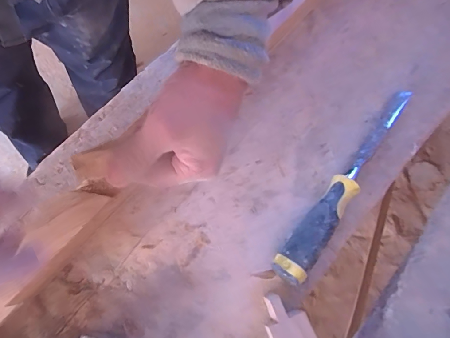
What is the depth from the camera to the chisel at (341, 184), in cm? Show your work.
Edge pixels: (399, 91), (283, 280)
True size across the line of sight ≈ 24.0 cm
Apparent size = √((399 - 283)² + (280 - 91)²) = 222 px
Focal length ≈ 350 px
Distance from the camera = focal length × true size / apparent size = 350 × 24.0 / 222 = 37.8 cm
